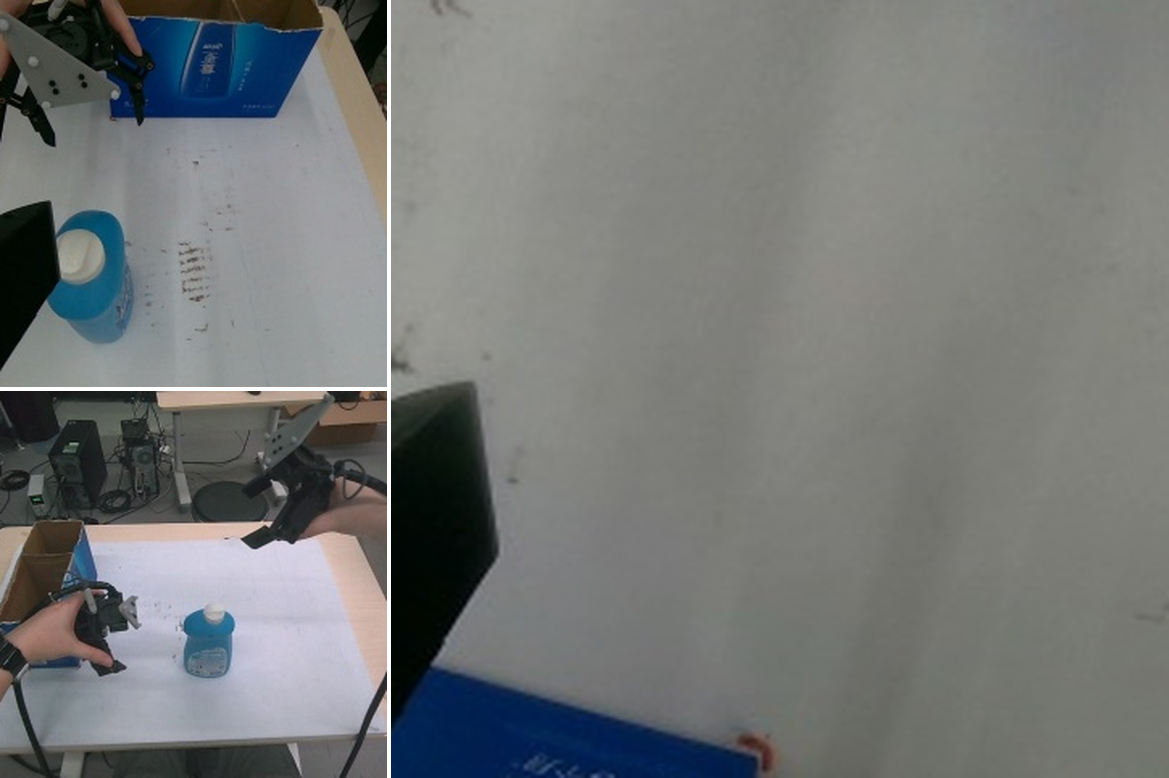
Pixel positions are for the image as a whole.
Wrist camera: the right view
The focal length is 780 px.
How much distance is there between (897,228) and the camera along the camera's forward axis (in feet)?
0.601

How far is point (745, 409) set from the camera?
0.191 meters

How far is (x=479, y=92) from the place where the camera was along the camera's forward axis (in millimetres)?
192

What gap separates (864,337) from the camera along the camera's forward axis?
0.611ft

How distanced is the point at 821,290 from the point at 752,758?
4.64 inches

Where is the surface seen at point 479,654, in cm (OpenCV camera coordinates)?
(-7.9, 7.0, 20.4)

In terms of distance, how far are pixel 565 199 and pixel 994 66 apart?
0.106 metres

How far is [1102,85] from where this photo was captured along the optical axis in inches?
6.91

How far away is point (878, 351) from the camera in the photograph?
18.6cm

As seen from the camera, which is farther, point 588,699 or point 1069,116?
point 588,699

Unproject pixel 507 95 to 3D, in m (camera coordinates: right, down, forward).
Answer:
(-0.067, -0.072, 0.191)

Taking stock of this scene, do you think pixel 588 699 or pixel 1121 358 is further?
pixel 588 699

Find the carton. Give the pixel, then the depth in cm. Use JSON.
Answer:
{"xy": [543, 775], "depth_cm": 17.2}

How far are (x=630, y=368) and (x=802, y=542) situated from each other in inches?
2.37

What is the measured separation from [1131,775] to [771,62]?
0.625ft

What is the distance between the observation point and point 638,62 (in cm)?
18.7

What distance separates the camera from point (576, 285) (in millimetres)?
193
